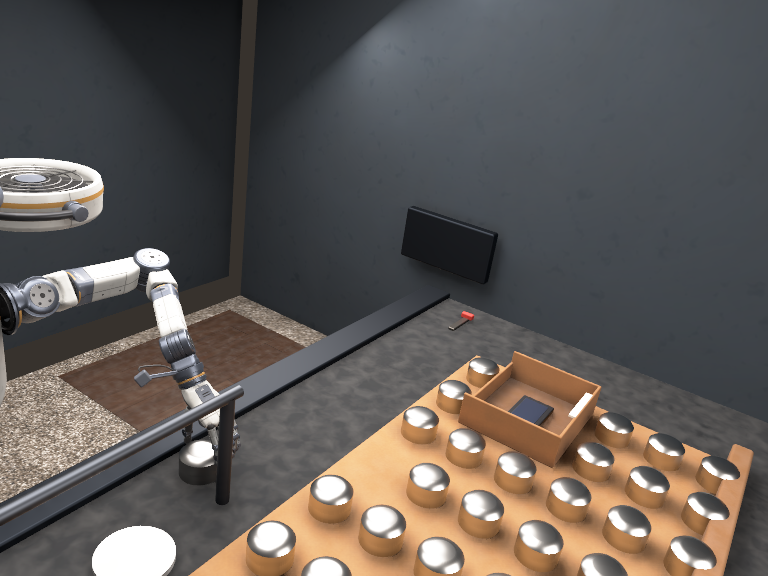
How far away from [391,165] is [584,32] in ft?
3.273

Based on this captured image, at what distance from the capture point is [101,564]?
1.148 metres

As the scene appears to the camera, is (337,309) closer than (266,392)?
No

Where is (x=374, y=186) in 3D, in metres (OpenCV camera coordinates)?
(-0.045, -0.476, 3.103)

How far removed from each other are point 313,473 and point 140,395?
160.3 cm

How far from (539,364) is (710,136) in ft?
3.527

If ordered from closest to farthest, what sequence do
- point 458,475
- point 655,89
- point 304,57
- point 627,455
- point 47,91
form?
1. point 458,475
2. point 627,455
3. point 655,89
4. point 47,91
5. point 304,57

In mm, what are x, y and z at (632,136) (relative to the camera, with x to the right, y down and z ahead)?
(905, -552, 2410)

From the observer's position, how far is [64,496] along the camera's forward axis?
4.179 ft

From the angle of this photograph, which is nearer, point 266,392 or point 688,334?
point 266,392

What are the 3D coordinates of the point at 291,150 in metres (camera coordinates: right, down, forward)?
(-0.465, -0.691, 3.328)

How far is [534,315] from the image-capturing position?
2816 mm

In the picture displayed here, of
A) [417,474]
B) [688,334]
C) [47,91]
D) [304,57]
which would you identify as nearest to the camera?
[417,474]

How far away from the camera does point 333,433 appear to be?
63.12 inches

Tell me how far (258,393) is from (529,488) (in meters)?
0.699

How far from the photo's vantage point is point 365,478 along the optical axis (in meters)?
1.455

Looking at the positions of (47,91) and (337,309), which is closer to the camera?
(47,91)

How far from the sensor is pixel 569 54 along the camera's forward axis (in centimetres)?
245.8

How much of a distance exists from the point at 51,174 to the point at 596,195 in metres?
1.885

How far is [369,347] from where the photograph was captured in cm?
202.1

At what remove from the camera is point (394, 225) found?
10.162 feet

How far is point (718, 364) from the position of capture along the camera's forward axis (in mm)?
2450

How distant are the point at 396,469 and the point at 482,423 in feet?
0.921
